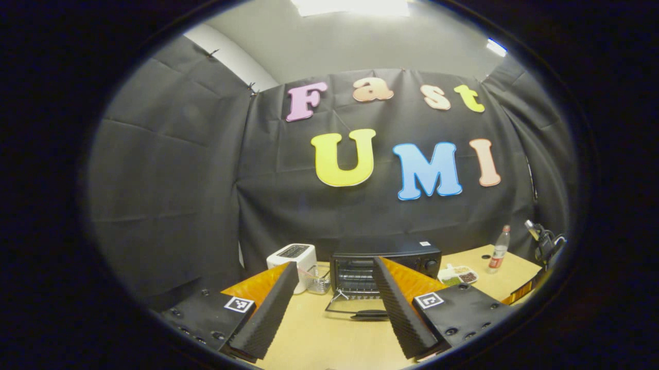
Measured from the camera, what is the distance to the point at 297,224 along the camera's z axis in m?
0.86

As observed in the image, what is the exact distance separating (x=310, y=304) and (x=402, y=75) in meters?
1.58

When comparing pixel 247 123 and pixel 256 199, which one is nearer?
pixel 256 199

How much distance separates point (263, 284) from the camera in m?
0.10

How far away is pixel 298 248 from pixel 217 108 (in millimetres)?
1092

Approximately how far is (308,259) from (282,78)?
9.640 ft

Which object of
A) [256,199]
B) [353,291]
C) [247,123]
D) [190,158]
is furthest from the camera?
[247,123]

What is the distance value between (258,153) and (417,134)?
956 millimetres

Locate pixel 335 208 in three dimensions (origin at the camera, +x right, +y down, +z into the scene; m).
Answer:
(0.029, 0.116, 0.828)

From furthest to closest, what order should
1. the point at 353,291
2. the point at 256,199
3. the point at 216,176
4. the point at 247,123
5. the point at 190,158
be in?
the point at 247,123 → the point at 256,199 → the point at 216,176 → the point at 190,158 → the point at 353,291

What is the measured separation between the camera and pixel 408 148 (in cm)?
78.3

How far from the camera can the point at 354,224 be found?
79.8 cm

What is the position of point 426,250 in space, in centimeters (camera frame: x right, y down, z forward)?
(30.3, 22.0, 41.6)

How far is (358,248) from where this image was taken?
53.2 cm

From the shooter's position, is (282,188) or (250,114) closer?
(282,188)

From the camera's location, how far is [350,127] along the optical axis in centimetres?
87.4

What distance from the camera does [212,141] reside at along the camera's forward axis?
751 mm

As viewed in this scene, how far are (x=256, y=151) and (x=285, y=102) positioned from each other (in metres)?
0.48

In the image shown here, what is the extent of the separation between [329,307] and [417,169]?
798mm

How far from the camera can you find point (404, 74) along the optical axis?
841mm

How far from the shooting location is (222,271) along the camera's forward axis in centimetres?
63.3

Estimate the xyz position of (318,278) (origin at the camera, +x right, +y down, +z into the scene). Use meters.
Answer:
(-0.038, 0.363, 0.507)

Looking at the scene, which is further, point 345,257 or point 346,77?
point 346,77
